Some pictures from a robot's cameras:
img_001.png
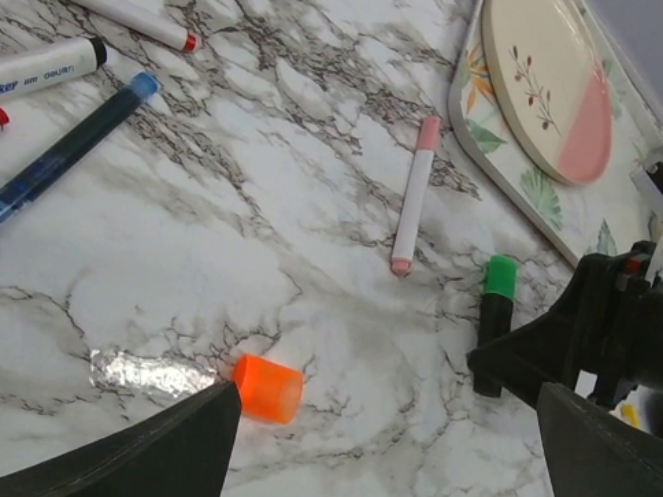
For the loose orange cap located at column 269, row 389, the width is 3.4 centimeters.
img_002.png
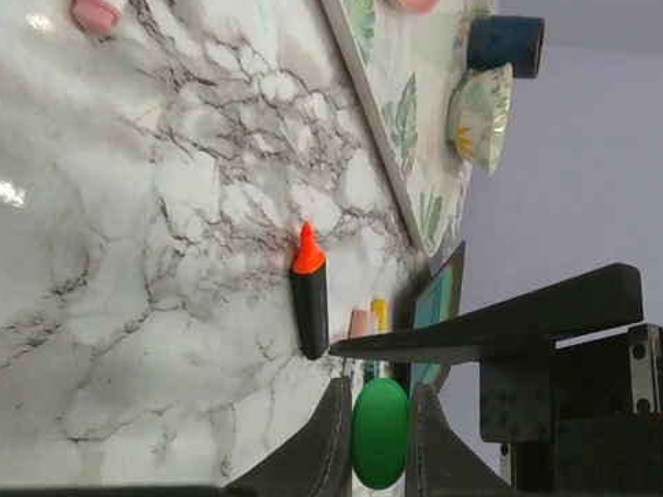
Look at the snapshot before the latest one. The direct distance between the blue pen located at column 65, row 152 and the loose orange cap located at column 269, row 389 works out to 12.6 centimeters.
